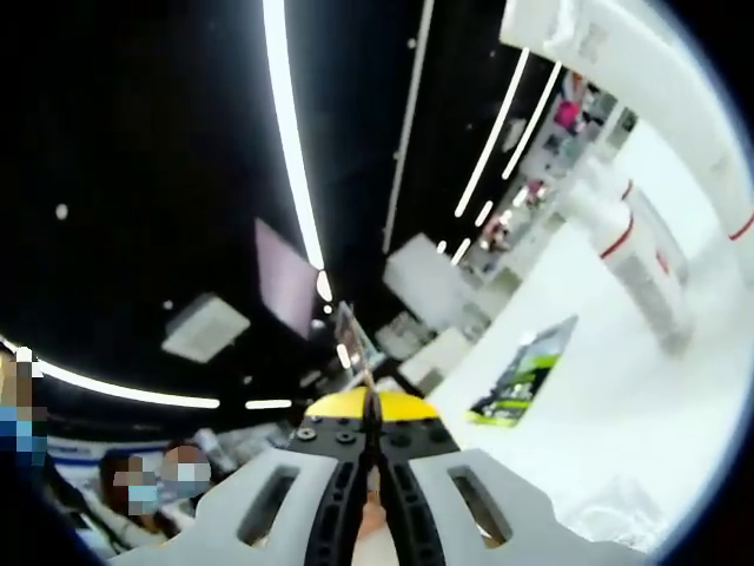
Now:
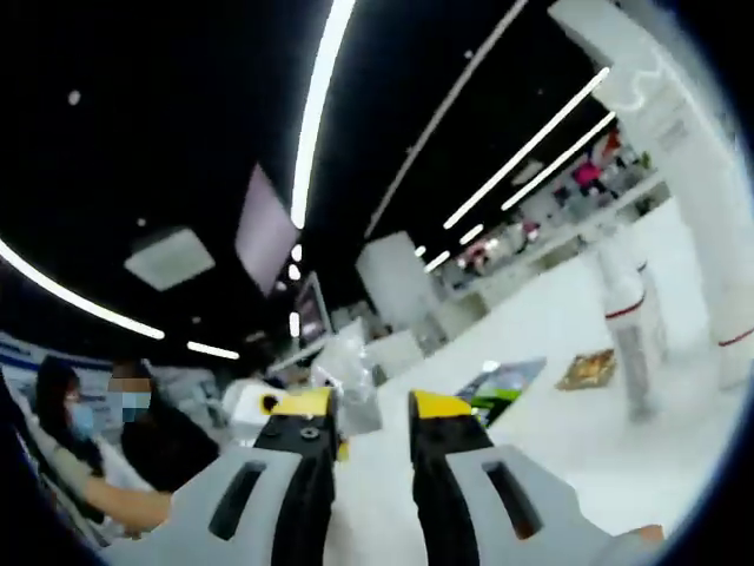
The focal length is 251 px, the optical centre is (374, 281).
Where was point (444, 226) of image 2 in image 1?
[456, 215]
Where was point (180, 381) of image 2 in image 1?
[246, 441]
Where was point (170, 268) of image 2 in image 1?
[208, 339]
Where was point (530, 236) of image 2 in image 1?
[539, 195]
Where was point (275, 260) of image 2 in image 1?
[303, 301]
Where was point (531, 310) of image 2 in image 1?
[555, 269]
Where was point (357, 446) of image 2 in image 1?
hidden
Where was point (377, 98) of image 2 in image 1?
[346, 118]
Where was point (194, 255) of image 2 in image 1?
[228, 320]
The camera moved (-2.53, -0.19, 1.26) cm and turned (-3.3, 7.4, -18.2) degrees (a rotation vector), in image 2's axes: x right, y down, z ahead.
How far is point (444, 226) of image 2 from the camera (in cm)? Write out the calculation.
Match in image 1: (456, 215)
Lens distortion: small
With the camera's turn undone = (456, 215) rotated by (3.3, -7.4, 18.2) degrees = (441, 226)
Shift in x = 441 - 444 = -3 px, too small to triangulate
Depth by eye: about 478.6 cm
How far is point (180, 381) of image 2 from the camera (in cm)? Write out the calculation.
Match in image 1: (246, 441)
Lens distortion: too large to triangulate
Depth by eye: about 300.2 cm
